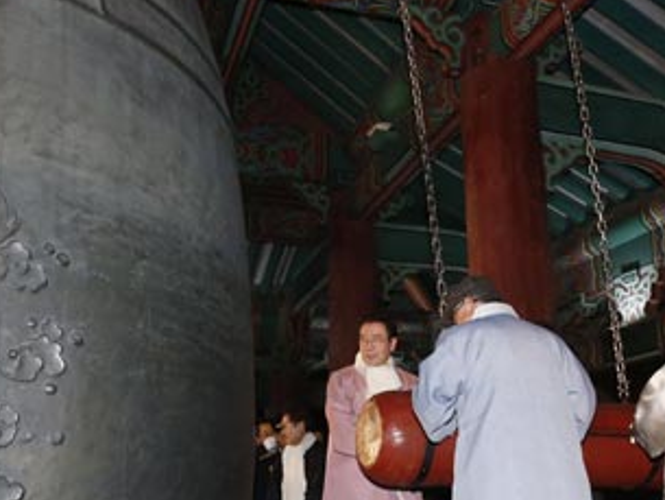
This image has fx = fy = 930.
So how far away from us is the surface at (68,81) in this picture (cm)? The depth is 210 centimetres.
Range to the red painted woodwork @ (434,466) (cm)? The camera is 374 centimetres from the red painted woodwork @ (434,466).
How far does the surface at (118,298) lie from the point of view of this shot (cm)? Close to 202 centimetres.
How far back from the surface at (33,136) is the surface at (400,413) along the optical axis (cm)? I'd say 170 centimetres.
